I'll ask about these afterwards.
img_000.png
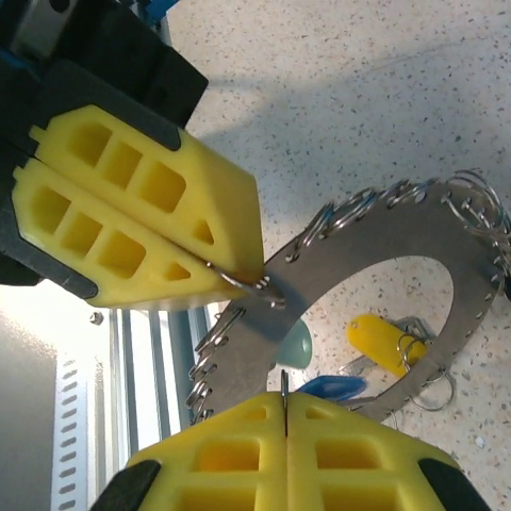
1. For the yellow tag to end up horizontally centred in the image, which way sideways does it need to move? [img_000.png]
left
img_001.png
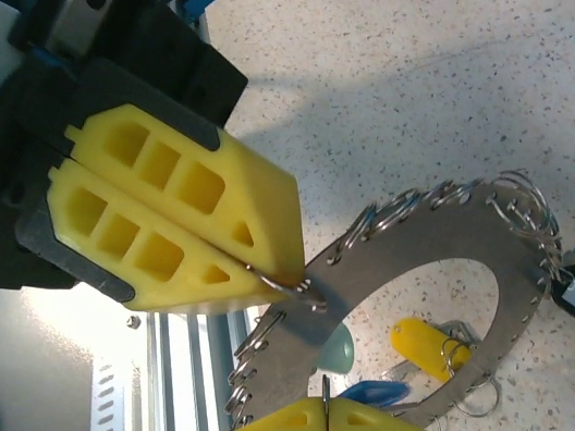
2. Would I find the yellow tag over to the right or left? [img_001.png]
right
